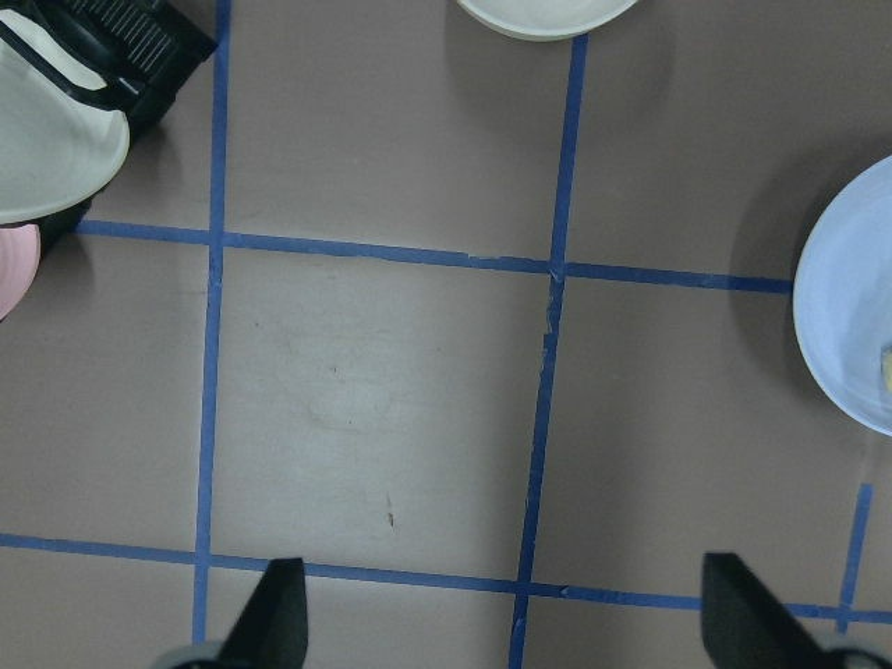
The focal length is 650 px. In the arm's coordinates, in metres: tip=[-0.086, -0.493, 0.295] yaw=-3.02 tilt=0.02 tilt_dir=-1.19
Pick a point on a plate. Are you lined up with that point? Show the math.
Plate: at (843, 272)
Spot straight below the gripper: (473, 378)
Gap right in the image ≈ 0.257 m
Gap up in the image ≈ 0.069 m
Image right, in the arm's axes = (cos(yaw), sin(yaw)) = (cos(-3.02), sin(-3.02)) = (-0.993, -0.121)
Image up, in the arm's axes = (-sin(yaw), cos(yaw)) = (0.121, -0.993)
Move = gap right × image right + gap up × image up = 0.257 × (-0.993, -0.121) + 0.069 × (0.121, -0.993) = (-0.247, -0.100) m
New position = tip + move = (-0.086, -0.493) + (-0.247, -0.100) = (-0.333, -0.593) m
Distance to move = √((-0.247)² + (-0.100)²) = 0.266 m
Lined up (within 0.02 m)? 0.266 ≥ 0.02, so no
